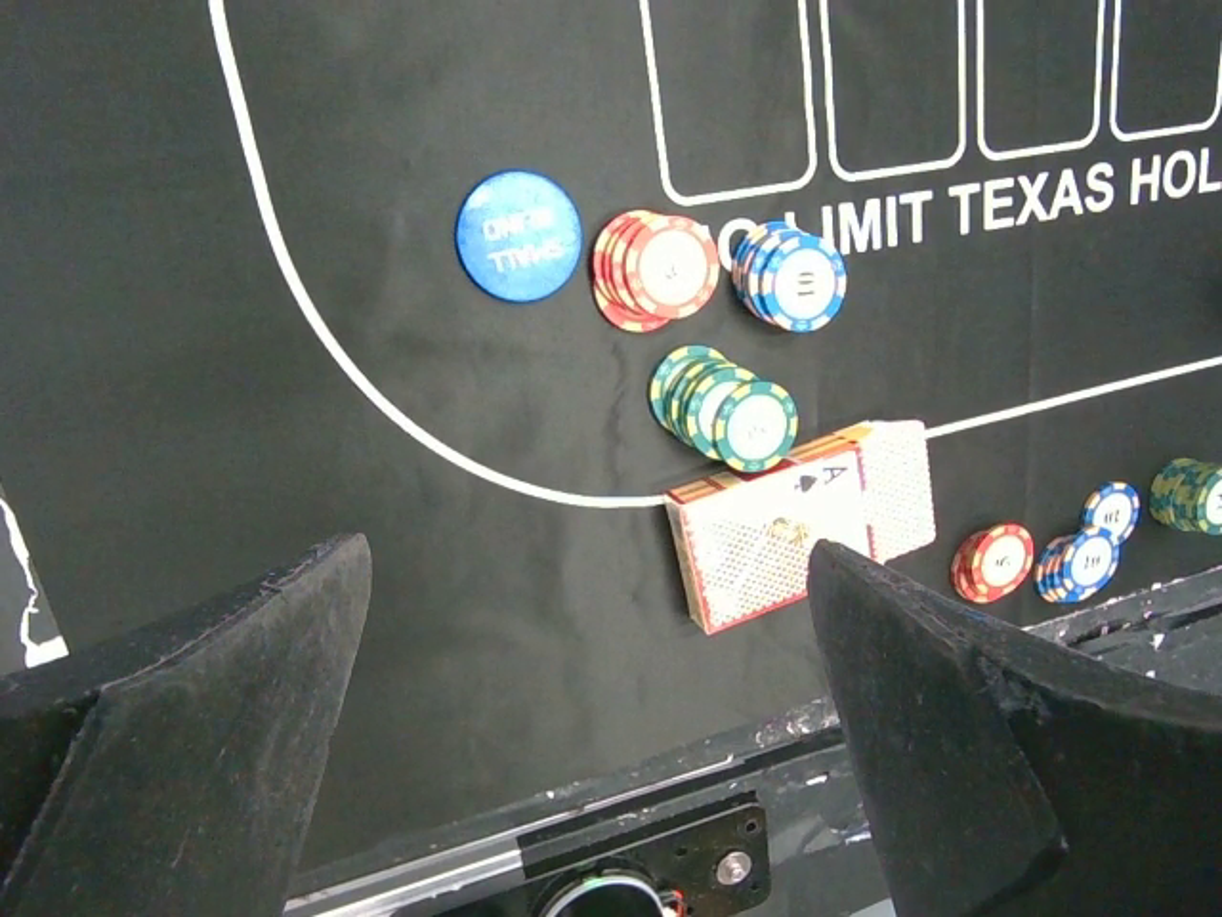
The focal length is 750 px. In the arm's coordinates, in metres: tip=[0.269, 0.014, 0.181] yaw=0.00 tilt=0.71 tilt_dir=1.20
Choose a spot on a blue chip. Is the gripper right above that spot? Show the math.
Blue chip: at (520, 224)
Where the gripper would land: (468, 422)
Offset right in the image ≈ 0.021 m
Offset up in the image ≈ 0.077 m
Image right, in the arm's axes = (cos(yaw), sin(yaw)) = (cos(0.00), sin(0.00)) = (1.000, 0.000)
Image up, in the arm's axes = (-sin(yaw), cos(yaw)) = (0.000, 1.000)
Move = offset right × image right + offset up × image up = 0.021 × (1.000, 0.000) + 0.077 × (0.000, 1.000) = (0.021, 0.077) m
Goal = tip + move = (0.269, 0.014) + (0.021, 0.077) = (0.290, 0.091) m
Distance to move = √(0.021² + 0.077²) = 0.080 m
Lined up (within 0.02 m)? 0.080 ≥ 0.02, so no
